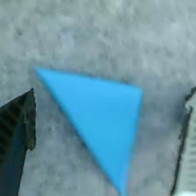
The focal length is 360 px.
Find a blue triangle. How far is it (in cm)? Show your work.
Position in the image: (97, 114)
Endpoints: (79, 134), (142, 92)
Size in pixels = sqrt((142 - 79)^2 + (134 - 92)^2) = 76 px
Physical size ≈ 2.3 cm
Depth = focal length * physical size / size in pixels = 360 * 2.3 / 76 = 10.9 cm
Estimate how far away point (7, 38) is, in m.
0.124
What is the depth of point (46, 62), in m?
0.123
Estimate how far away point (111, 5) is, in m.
0.122
